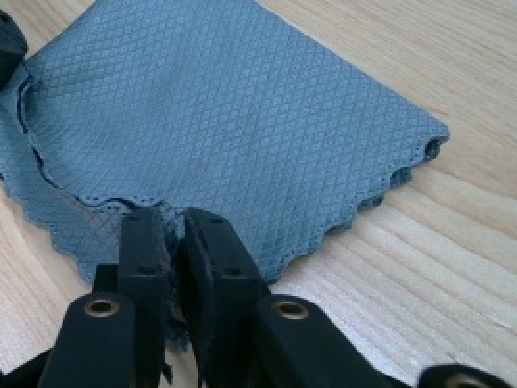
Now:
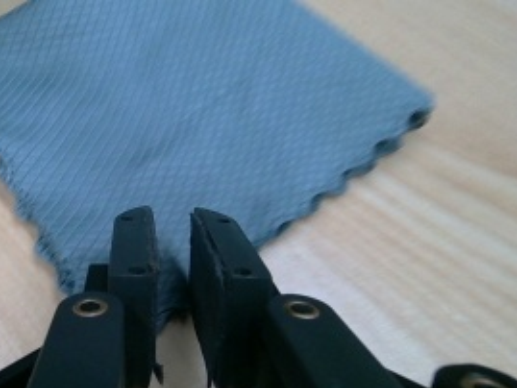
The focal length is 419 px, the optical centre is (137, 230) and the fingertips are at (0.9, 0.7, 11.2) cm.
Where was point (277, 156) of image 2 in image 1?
[289, 190]
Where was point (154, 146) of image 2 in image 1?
[165, 188]
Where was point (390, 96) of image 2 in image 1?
[404, 125]
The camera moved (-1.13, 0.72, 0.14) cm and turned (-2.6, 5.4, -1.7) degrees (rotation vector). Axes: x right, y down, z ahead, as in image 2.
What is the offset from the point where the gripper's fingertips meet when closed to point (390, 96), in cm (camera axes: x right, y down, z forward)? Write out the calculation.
Same point in image 1: (404, 125)
Lens distortion: small
With the camera's turn undone = (404, 125) rotated by (2.6, -5.4, 1.7) degrees = (357, 118)
Disparity in x = 357 − 390 = -33 px
Pixels from centre = 357 − 137 = 220 px
Depth = (focal length × move right − pixels from centre × move ahead) / disparity = (419 × (-1.13) − 220 × 0.14) / (-33) = (-473.47 − 30.8) / (-33) = -504.27 / (-33) = 15.3 cm
Right of the camera = (x − centre x) × depth / focal length = (390 − 137) × 15.3 / 419 = 9.2 cm
Down from the camera = (y − centre y) × depth / focal length = (96 − 230) × 15.3 / 419 = -4.9 cm
From the fingertips = (right, down, depth) − fingertips = (9.2, -4.9, 15.3) − (0.9, 0.7, 11.2) = (8.3, -5.6, 4.1) cm
Is that point where the fingertips would close? no
